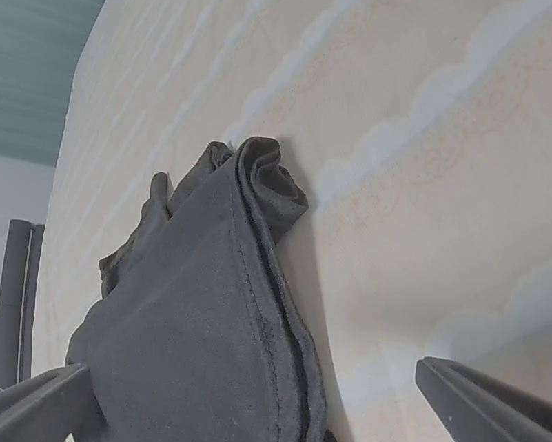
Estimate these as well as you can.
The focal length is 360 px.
<question>Checking: how far is the spot at pixel (504,65) from the spot at pixel (178,300) (centimetres)? Answer in a sentence.</question>
<answer>It's about 19.0 centimetres.</answer>
<question>Which sits in front relative to the camera, the spot at pixel (504,65) or the spot at pixel (451,392)? Tell me briefly.</question>
<answer>Looks like the spot at pixel (451,392).</answer>
<question>please estimate depth for the spot at pixel (410,280)
I need it in centimetres. Tell me briefly.</question>
<answer>Around 11.8 centimetres.</answer>
<question>I need to know if the spot at pixel (129,118) is closer than 30 centimetres to the camera. Yes or no?</question>
<answer>no</answer>
<question>is the spot at pixel (47,87) closer than 140 centimetres to the camera
Yes or no?</question>
<answer>no</answer>
